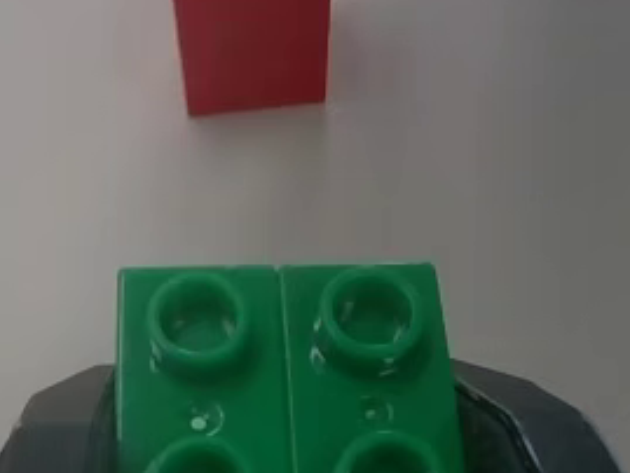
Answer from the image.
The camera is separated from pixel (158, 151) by 8.6 inches.
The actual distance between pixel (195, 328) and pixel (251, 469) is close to 0.7 inches.
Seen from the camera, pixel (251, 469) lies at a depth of 3.1 inches.
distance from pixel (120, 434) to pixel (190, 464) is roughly 0.3 inches
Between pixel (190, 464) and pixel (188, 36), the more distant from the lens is pixel (188, 36).
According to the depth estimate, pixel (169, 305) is 3.5 inches from the camera.
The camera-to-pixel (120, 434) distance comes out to 3.2 inches.
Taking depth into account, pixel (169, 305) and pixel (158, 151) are 5.3 inches apart.
